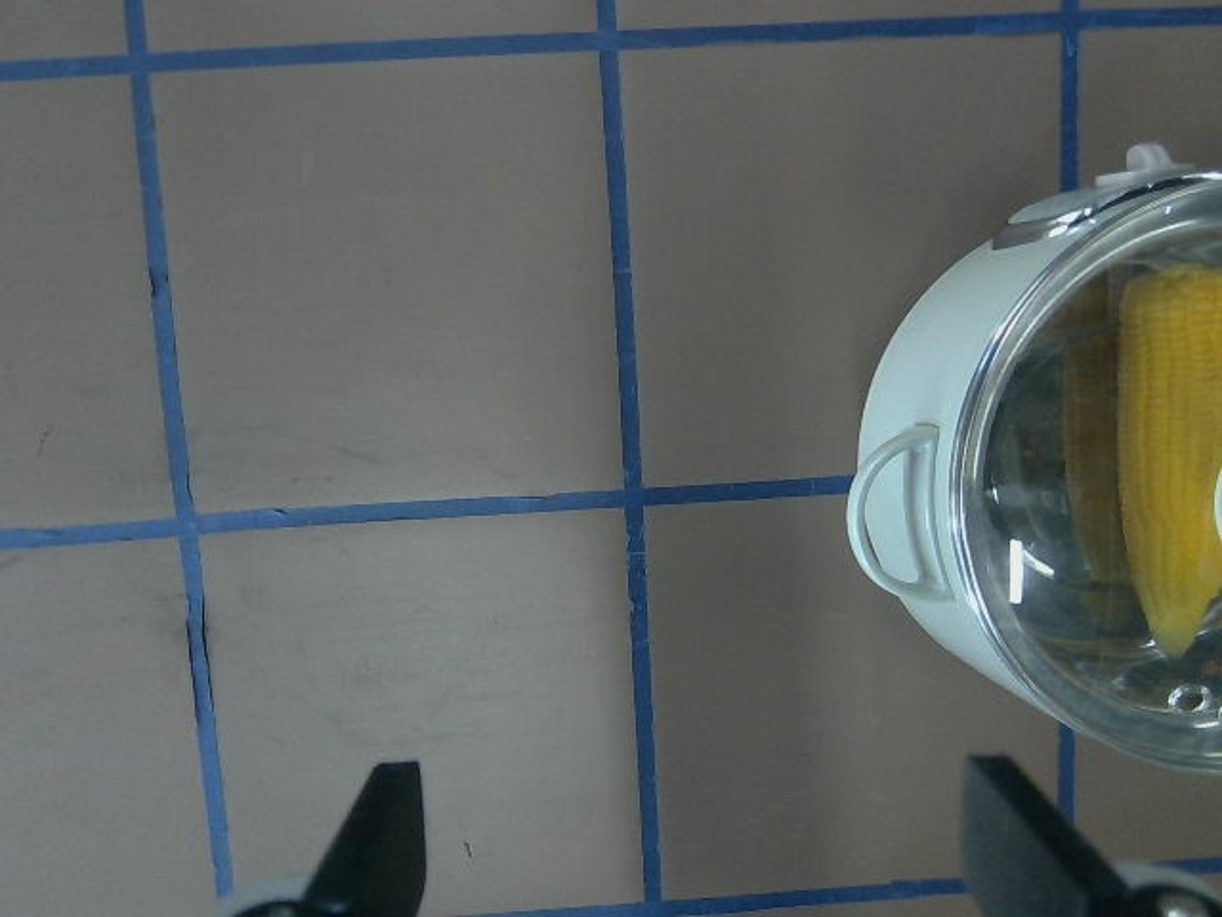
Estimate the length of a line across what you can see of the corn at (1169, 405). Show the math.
Real span: about 17.8 cm
Endpoints: (1169, 270), (1169, 654)
Span in pixels = 654 - 270 = 384 px
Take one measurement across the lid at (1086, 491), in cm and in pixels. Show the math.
Real span: about 20.5 cm
Endpoints: (1086, 224), (1086, 730)
Span in pixels = 730 - 224 = 506 px
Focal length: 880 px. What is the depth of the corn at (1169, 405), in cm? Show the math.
Distance = focal length * real span / span in pixels = 880 * 17.8 / 384 = 40.8 cm
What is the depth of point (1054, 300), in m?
0.346
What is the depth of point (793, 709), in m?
0.493
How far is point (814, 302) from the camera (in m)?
0.471
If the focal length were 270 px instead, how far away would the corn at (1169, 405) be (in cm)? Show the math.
Distance = focal length * real span / span in pixels = 270 * 17.8 / 384 = 12.5 cm
